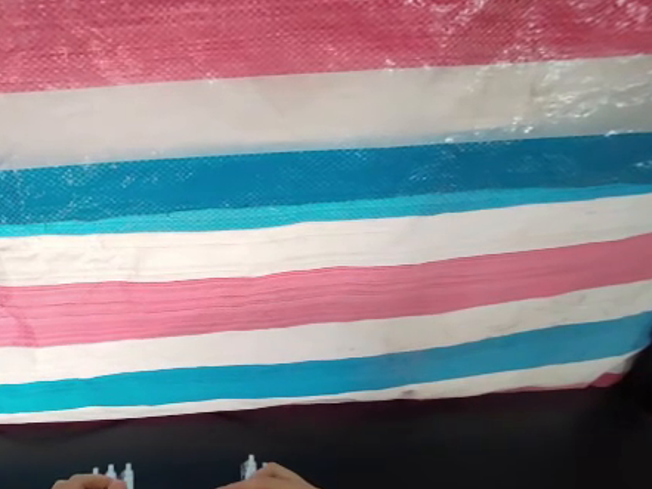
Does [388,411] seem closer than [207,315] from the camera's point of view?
No

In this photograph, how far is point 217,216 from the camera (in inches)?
12.94

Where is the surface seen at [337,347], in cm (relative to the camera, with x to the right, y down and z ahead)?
(1.0, 12.5, 45.0)

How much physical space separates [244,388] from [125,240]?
9.69 inches

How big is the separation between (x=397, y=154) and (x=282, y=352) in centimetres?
23.6

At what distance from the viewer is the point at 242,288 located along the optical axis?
375mm

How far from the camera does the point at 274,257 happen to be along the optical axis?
0.370 meters

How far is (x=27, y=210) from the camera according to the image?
272 millimetres

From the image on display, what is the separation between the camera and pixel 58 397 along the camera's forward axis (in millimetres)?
383

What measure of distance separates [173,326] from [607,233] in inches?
14.80

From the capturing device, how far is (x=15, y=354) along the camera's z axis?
1.089 feet

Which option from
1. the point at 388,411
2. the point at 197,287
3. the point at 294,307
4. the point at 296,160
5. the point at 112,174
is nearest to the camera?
the point at 112,174

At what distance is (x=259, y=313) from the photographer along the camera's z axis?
39.6 cm

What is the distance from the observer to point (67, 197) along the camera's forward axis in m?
0.280

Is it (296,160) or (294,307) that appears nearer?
(296,160)

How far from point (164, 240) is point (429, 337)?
0.290m

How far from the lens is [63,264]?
32.1 centimetres

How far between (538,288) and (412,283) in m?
0.132

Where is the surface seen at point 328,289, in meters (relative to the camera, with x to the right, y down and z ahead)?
(0.002, 0.049, 0.410)

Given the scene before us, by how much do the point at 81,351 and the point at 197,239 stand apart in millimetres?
169

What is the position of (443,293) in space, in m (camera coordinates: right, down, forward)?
(0.097, 0.058, 0.467)

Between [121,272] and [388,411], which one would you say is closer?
[121,272]

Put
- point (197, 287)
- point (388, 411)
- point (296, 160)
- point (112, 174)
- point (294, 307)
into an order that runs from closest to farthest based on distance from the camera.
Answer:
point (112, 174)
point (296, 160)
point (197, 287)
point (294, 307)
point (388, 411)
